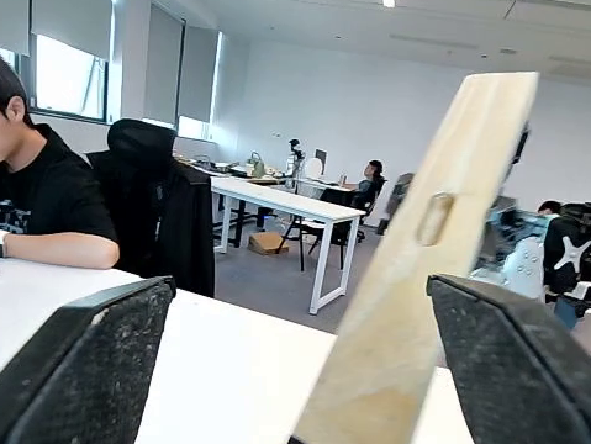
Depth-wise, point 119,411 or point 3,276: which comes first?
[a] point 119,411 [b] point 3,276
[a] point 119,411
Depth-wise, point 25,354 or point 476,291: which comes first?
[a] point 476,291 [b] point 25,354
[b] point 25,354
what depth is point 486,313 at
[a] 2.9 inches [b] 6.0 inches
[a] 2.9 inches
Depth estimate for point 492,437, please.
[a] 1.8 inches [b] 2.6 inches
[b] 2.6 inches
